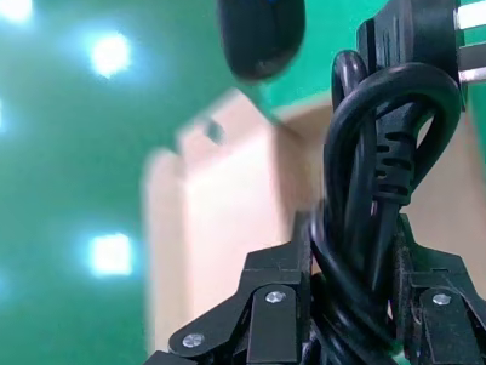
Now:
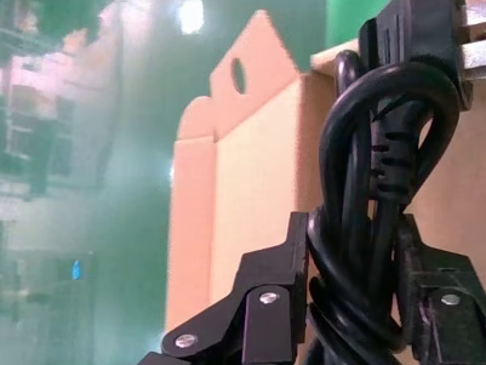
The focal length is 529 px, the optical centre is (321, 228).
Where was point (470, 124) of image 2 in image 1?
hidden
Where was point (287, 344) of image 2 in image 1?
on the gripper
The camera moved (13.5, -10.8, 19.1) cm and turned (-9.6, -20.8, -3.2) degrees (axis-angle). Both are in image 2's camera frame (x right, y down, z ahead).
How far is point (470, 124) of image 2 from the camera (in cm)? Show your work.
Same point in image 1: hidden, so can't triangulate
Depth: about 28.3 cm
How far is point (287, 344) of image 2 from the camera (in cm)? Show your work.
Same point in image 1: it moves with the camera, so can't triangulate
Depth: about 10.4 cm
